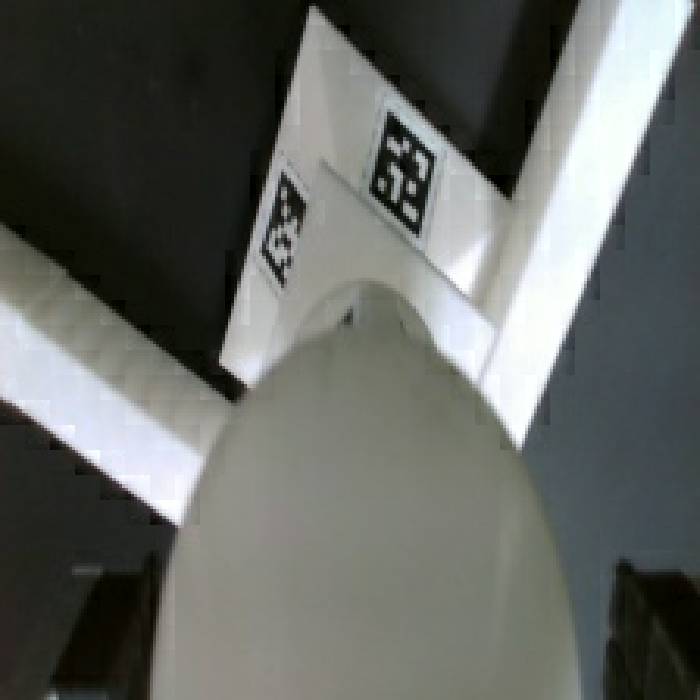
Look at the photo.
[request] How far away from the viewer does the surface at x=629, y=420 sit?
1: 21.3 centimetres
2: 31.0 centimetres
3: 14.6 centimetres
4: 45.2 centimetres
[reply] 1: 21.3 centimetres
[request] Taking the surface at x=451, y=639 as the reference, how far behind it is the surface at x=232, y=220 in depth?
1: 18.4 centimetres
2: 13.1 centimetres
[reply] 2: 13.1 centimetres
[request] Which is closer: the surface at x=360, y=60, the surface at x=354, y=448?
1: the surface at x=354, y=448
2: the surface at x=360, y=60
[reply] 1: the surface at x=354, y=448
[request] From where the camera is, is the surface at x=517, y=342 the more distant one compared to the surface at x=260, y=545?
1: Yes
2: No
[reply] 1: Yes
[request] Tell me the distance between the surface at x=517, y=342 and the surface at x=629, y=420.
1: 16.0 centimetres
2: 7.6 centimetres
[reply] 2: 7.6 centimetres
